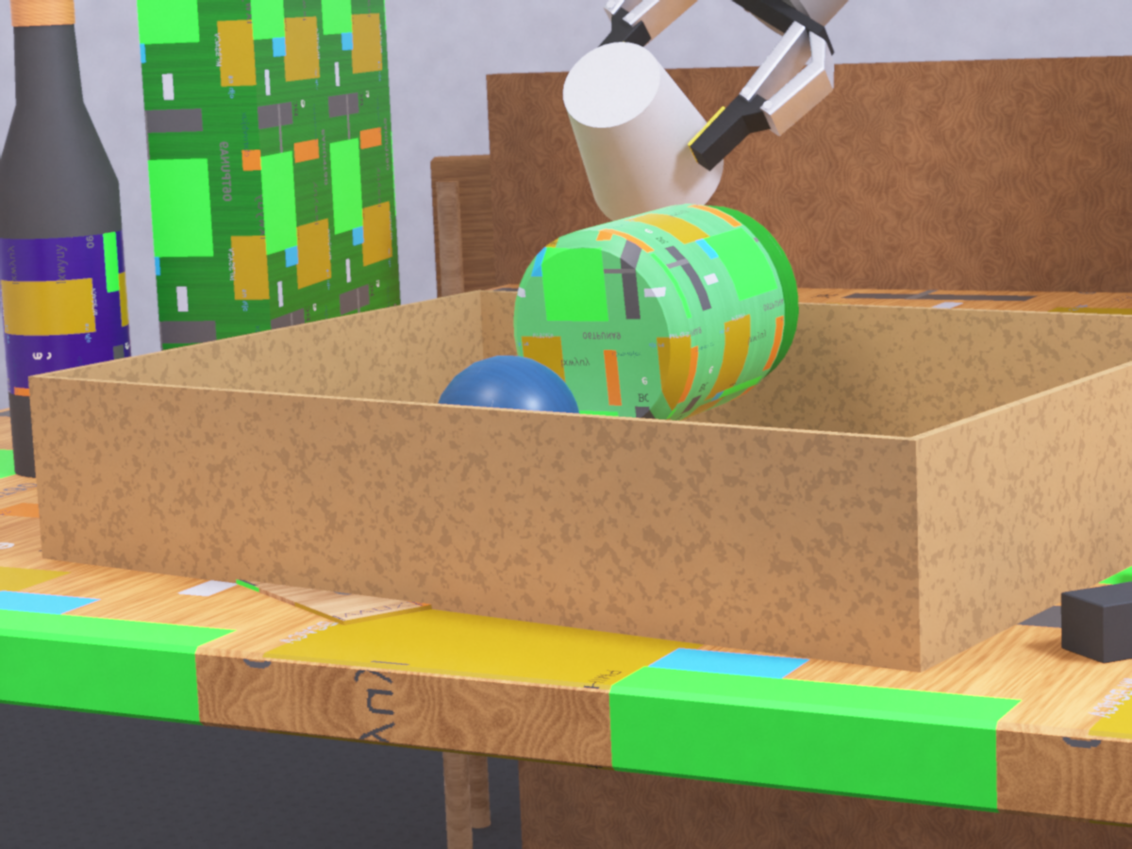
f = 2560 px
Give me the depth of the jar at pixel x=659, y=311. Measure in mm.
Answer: 1020 millimetres
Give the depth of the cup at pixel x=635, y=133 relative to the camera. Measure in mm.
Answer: 1267 millimetres
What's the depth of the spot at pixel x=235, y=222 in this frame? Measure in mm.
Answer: 1239 millimetres
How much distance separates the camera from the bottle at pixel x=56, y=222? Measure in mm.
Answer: 1204 millimetres
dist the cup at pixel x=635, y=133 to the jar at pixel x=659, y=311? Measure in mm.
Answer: 266 millimetres
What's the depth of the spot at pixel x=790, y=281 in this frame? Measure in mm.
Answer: 1091 millimetres
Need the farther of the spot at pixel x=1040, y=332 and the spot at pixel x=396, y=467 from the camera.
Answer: the spot at pixel x=1040, y=332
